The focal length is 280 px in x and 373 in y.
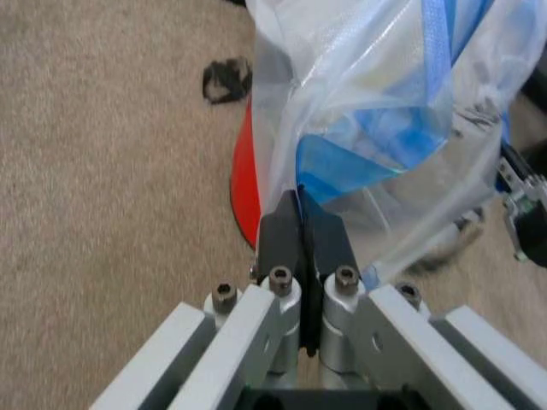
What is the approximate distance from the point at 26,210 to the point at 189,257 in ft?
0.618

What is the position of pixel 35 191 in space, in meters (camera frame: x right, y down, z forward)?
(-0.280, -0.013, 0.327)

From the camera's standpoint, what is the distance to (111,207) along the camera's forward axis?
35.4 centimetres

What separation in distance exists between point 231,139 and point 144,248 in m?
0.180

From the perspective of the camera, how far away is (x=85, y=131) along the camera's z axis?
0.366 m

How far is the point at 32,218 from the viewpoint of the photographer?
31.9 centimetres

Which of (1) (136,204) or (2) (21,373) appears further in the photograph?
(1) (136,204)

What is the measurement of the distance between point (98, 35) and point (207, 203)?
24.5 centimetres

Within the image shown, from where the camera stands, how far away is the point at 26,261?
306 millimetres

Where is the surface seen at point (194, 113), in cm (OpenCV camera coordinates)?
(-11.9, -10.9, 43.2)

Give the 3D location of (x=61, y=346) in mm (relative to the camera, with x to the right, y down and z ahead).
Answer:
(-227, 114, 298)

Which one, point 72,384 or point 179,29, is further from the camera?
point 179,29

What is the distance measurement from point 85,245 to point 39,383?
113 mm

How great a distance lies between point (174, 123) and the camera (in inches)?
16.36

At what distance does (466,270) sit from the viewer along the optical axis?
553mm

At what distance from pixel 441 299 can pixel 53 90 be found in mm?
666

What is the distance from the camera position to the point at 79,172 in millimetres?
350

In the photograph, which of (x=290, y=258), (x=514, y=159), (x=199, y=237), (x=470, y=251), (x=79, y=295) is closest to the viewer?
(x=290, y=258)

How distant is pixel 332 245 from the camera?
102mm

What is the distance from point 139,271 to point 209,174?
0.458 feet

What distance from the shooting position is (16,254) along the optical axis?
0.998 ft

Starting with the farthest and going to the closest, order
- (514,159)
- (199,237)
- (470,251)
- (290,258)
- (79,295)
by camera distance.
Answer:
(470,251)
(199,237)
(79,295)
(514,159)
(290,258)

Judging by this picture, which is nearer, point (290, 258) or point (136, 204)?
point (290, 258)
